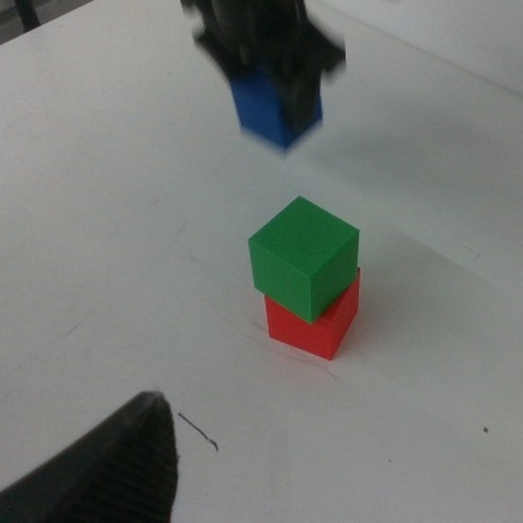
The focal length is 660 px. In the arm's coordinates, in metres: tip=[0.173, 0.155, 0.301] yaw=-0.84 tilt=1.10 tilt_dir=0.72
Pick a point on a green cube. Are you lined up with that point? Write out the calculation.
Green cube: pixel (304, 246)
Where the gripper would land if it went straight down: below the image
Gap right in the image ≈ -0.025 m
Gap up in the image ≈ 0.228 m
Image right, in the arm's axes = (cos(yaw), sin(yaw)) = (cos(-0.84), sin(-0.84)) = (0.667, -0.745)
Image up, in the arm's axes = (-sin(yaw), cos(yaw)) = (0.745, 0.667)
Move = gap right × image right + gap up × image up = -0.025 × (0.667, -0.745) + 0.228 × (0.745, 0.667) = (0.153, 0.171) m
Target = tip + move = (0.173, 0.155) + (0.153, 0.171) = (0.326, 0.326) m
Distance to move = √(0.153² + 0.171²) = 0.229 m
Lined up (within 0.02 m)? 0.229 ≥ 0.02, so no
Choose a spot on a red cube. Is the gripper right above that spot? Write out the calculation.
Red cube: pixel (317, 336)
Where the gripper would land if it went straight down: below the image
Gap right in the image ≈ -0.015 m
Gap up in the image ≈ 0.214 m
Image right, in the arm's axes = (cos(yaw), sin(yaw)) = (cos(-0.84), sin(-0.84)) = (0.667, -0.745)
Image up, in the arm's axes = (-sin(yaw), cos(yaw)) = (0.745, 0.667)
Move = gap right × image right + gap up × image up = -0.015 × (0.667, -0.745) + 0.214 × (0.745, 0.667) = (0.149, 0.154) m
Target = tip + move = (0.173, 0.155) + (0.149, 0.154) = (0.322, 0.309) m
Distance to move = √(0.149² + 0.154²) = 0.214 m
Lined up (within 0.02 m)? 0.214 ≥ 0.02, so no
